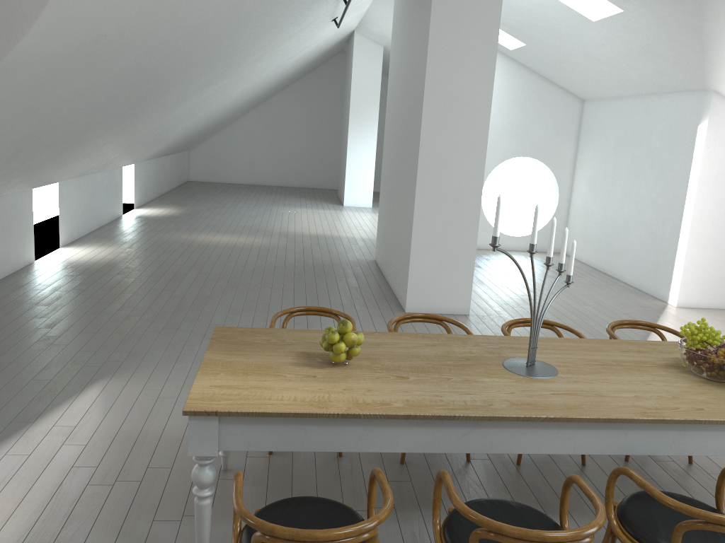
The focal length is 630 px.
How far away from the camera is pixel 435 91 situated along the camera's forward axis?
627cm

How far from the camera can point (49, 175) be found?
24.6 ft

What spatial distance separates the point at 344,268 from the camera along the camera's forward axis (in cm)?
860

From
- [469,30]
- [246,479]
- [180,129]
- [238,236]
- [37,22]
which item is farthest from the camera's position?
[180,129]

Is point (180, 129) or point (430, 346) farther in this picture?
point (180, 129)

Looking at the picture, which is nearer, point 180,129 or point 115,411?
point 115,411

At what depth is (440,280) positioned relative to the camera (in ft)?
21.9

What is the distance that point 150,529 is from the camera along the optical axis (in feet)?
9.57

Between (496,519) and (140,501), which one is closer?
(496,519)

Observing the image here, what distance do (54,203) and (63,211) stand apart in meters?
14.1

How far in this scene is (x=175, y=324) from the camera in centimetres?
579

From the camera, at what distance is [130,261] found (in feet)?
26.7

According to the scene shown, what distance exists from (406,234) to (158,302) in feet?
8.88

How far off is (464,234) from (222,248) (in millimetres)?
4195

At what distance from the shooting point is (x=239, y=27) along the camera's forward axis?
6.16m

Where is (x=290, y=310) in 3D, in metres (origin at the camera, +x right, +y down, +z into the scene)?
(-0.46, 0.37, 4.03)

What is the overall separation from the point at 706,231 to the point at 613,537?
609 cm

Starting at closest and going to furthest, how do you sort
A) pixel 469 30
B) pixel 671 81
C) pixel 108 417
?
pixel 108 417 → pixel 469 30 → pixel 671 81

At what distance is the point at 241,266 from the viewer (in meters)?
8.31

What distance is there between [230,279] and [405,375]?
503 centimetres

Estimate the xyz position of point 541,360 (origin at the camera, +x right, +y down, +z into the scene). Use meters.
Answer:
(0.91, 0.55, 3.19)

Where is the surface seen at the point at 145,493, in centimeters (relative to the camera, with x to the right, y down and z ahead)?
(-110, 122, 319)

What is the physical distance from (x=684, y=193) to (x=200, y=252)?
643 cm
